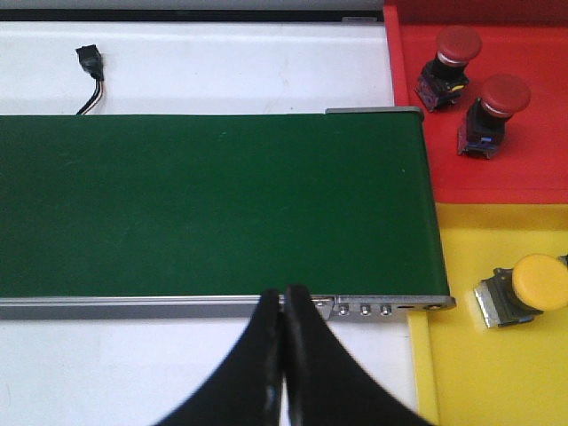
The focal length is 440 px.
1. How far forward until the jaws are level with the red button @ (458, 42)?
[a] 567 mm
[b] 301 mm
b
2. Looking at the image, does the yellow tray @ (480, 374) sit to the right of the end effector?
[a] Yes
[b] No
a
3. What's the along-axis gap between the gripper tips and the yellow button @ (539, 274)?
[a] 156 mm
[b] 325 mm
a
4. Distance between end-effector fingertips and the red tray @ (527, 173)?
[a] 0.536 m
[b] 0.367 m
b
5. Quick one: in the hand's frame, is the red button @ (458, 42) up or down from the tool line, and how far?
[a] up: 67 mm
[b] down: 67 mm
a
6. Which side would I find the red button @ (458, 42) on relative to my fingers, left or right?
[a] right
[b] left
a
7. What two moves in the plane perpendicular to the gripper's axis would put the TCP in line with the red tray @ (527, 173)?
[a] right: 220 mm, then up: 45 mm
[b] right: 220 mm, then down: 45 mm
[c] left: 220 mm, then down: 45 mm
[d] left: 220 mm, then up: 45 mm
b
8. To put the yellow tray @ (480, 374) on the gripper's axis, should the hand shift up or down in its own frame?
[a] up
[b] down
b
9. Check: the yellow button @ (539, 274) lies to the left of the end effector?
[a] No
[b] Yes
a
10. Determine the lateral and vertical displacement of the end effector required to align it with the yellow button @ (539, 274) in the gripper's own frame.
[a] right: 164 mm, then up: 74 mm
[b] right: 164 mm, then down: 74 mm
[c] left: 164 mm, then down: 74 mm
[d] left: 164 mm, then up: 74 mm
b
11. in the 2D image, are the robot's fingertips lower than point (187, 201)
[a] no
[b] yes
b
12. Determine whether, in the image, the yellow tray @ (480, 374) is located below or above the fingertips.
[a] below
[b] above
a
